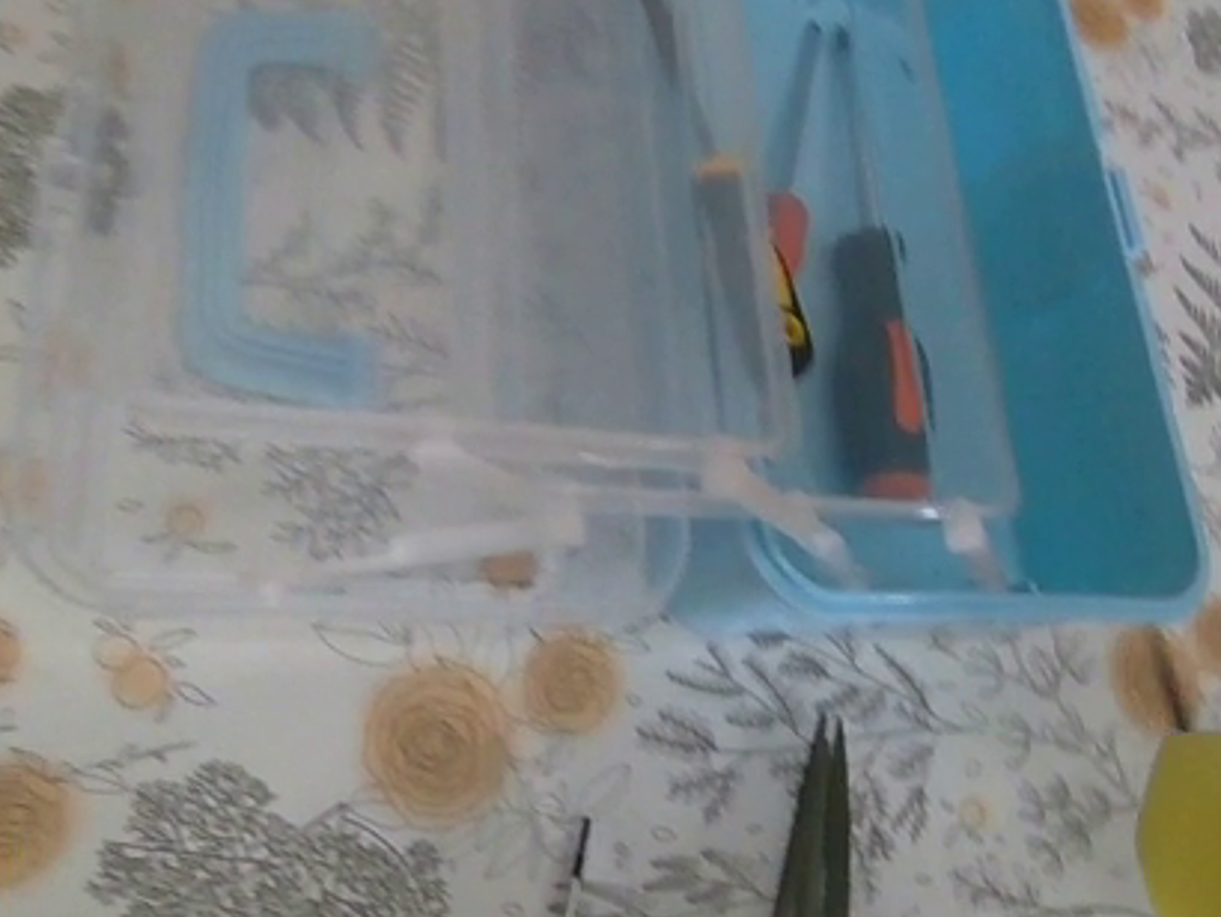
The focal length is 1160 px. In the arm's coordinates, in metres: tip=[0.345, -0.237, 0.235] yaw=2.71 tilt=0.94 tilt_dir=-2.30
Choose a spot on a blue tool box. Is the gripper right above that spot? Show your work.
Blue tool box: at (1082, 260)
Going straight down, the gripper lands at: (224, 877)
Offset right in the picture ≈ 0.249 m
Offset up in the picture ≈ 0.185 m
Picture right, in the arm's axes = (cos(yaw), sin(yaw)) = (cos(2.71), sin(2.71)) = (-0.908, 0.418)
Picture up, in the arm's axes = (-sin(yaw), cos(yaw)) = (-0.418, -0.908)
Move = offset right × picture right + offset up × picture up = 0.249 × (-0.908, 0.418) + 0.185 × (-0.418, -0.908) = (-0.303, -0.064) m
New position = tip + move = (0.345, -0.237) + (-0.303, -0.064) = (0.042, -0.301) m
Length of the move = √((-0.303)² + (-0.064)²) = 0.310 m
Lined up (within 0.02 m)? 0.310 ≥ 0.02, so no
